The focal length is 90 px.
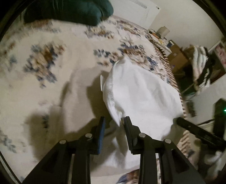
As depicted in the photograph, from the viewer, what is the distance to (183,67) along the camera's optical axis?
3.919 feet

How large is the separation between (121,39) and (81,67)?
14.59 inches

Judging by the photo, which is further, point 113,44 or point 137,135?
point 113,44

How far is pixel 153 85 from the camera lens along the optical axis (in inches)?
6.15

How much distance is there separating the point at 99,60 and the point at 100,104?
24.7cm

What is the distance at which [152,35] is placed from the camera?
2.995ft

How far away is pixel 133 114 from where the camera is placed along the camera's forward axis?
0.429 ft

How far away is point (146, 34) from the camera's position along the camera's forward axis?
0.768 metres

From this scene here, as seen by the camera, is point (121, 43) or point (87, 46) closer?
point (87, 46)

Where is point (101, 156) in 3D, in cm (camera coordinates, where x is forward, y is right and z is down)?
(9.6, -1.6, 8.0)

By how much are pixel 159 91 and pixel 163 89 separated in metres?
0.013

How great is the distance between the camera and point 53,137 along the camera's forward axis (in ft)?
0.538

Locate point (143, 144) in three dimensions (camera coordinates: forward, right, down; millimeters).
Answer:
(65, 26, 42)

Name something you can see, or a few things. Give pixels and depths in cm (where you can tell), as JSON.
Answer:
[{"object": "floral bed cover", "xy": [42, 63], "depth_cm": 21.3}, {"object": "dark green pillow", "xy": [70, 10]}, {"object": "small white garment", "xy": [141, 96], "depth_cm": 14.3}]

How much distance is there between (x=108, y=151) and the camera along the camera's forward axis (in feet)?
0.325

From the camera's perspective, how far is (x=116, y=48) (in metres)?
0.404

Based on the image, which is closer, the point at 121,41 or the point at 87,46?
the point at 87,46

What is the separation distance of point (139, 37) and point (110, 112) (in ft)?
2.546
